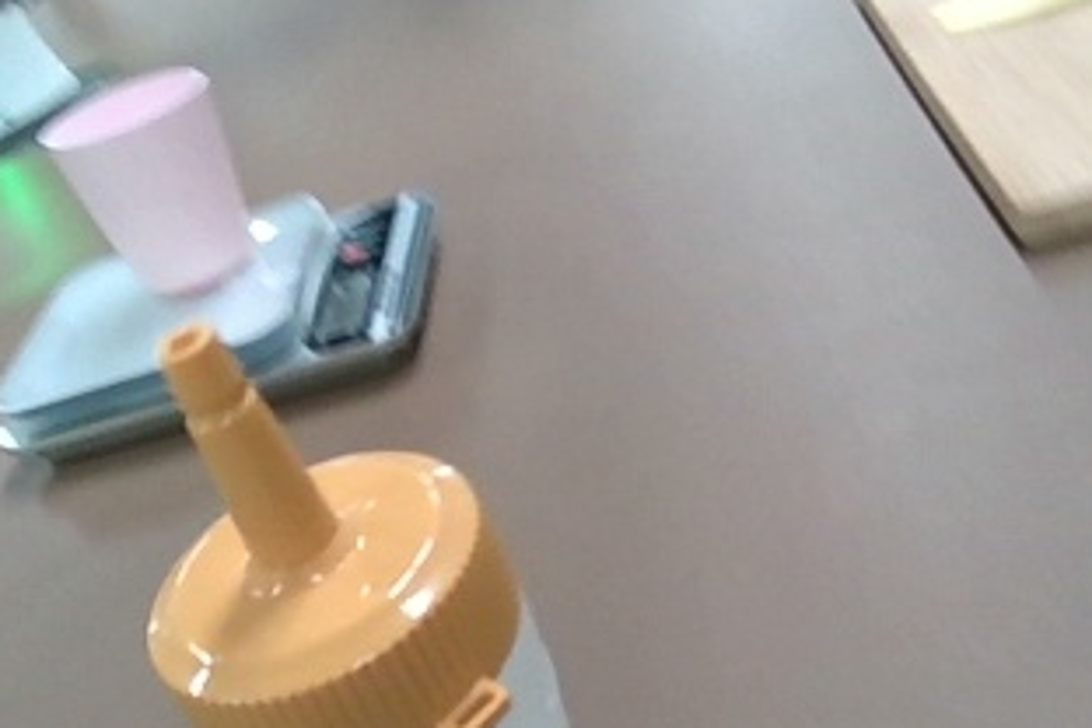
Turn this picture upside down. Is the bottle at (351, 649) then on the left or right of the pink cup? Left.
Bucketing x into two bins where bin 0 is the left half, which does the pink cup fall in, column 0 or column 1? Column 0.
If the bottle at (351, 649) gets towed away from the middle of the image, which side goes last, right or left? Right.
